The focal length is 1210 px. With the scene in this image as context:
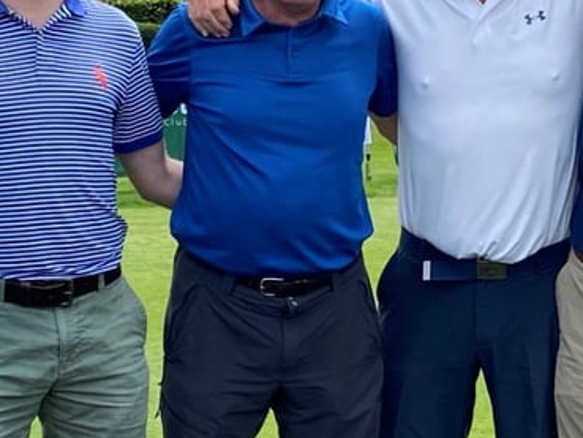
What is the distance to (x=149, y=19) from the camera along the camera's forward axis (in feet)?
67.1

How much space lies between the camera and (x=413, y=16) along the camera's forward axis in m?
3.71

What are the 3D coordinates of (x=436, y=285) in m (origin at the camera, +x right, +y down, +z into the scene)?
(0.44, 0.20, 3.74)

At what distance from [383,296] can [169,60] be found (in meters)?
1.01

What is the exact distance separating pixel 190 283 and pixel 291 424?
0.51 metres

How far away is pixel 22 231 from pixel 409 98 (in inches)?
48.1

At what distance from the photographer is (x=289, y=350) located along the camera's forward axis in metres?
3.50

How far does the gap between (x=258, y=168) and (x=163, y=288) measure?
5.68m

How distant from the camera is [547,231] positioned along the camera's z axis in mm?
3671

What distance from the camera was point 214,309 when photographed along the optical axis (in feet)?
11.5

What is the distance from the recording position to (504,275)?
369 centimetres

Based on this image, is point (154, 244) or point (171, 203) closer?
point (171, 203)

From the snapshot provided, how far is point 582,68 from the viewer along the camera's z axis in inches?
143

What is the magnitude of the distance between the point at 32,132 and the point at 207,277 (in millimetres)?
656

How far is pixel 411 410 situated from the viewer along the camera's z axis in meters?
3.80

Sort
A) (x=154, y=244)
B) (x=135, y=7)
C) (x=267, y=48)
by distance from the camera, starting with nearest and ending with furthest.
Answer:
(x=267, y=48) < (x=154, y=244) < (x=135, y=7)

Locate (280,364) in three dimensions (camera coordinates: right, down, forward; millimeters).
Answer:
(-32, 417, 3515)

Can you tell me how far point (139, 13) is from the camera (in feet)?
66.7

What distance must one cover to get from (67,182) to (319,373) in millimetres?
912

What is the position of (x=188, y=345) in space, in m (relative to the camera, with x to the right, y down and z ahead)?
(-0.30, 0.37, 3.57)

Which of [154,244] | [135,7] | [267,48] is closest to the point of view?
[267,48]
